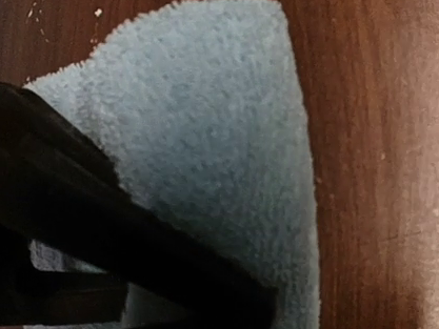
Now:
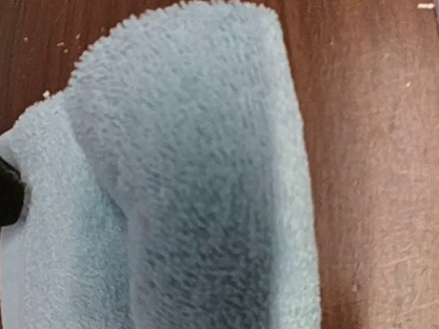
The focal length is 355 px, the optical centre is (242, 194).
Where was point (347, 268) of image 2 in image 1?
[429, 188]
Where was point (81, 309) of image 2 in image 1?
hidden
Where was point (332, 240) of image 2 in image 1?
[412, 154]
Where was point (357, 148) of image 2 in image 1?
[437, 55]
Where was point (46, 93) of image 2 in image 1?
[98, 10]
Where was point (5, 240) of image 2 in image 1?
hidden
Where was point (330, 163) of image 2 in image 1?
[408, 69]
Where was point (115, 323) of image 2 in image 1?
hidden
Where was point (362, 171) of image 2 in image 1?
out of view
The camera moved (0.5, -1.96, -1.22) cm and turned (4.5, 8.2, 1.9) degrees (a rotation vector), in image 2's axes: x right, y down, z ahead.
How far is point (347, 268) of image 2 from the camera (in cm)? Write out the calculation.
Match in image 1: (429, 188)
Lens distortion: too large to triangulate
Depth ~ 10.8 cm
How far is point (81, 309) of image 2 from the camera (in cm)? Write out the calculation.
Match in image 1: hidden, so can't triangulate
Depth ~ 10.8 cm
